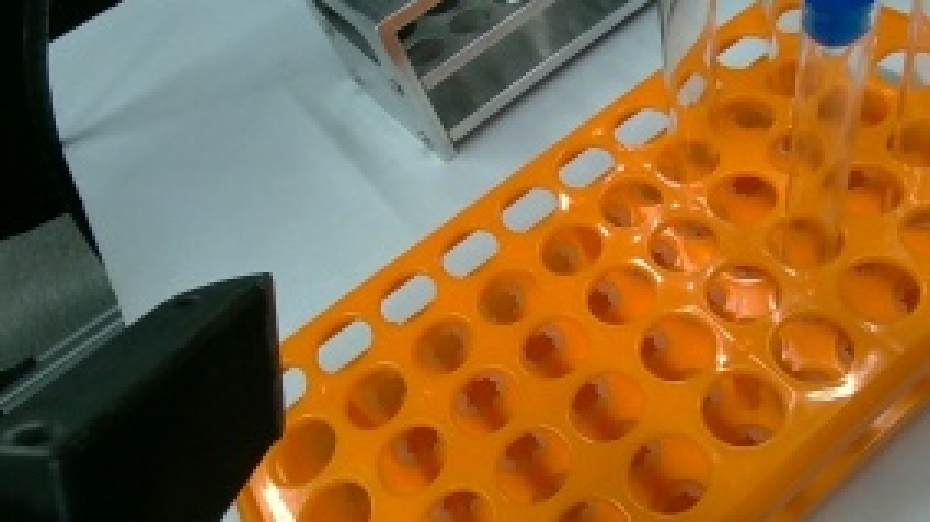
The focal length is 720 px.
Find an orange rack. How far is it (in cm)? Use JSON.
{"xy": [603, 392], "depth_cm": 17.8}
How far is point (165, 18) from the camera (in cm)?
48.1
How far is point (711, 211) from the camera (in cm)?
19.9
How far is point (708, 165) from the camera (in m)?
0.212
